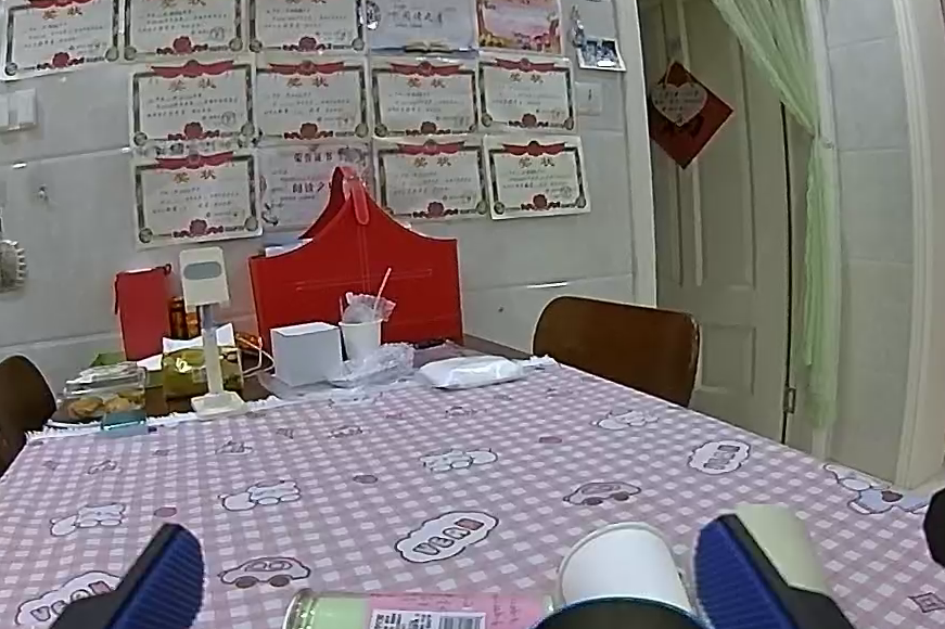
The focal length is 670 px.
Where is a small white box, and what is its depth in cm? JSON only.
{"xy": [305, 350], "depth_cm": 106.4}
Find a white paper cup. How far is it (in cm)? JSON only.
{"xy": [359, 336], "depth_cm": 110.7}
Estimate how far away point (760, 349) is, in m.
2.349
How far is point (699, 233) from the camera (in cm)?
243.8
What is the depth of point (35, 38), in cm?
113.6
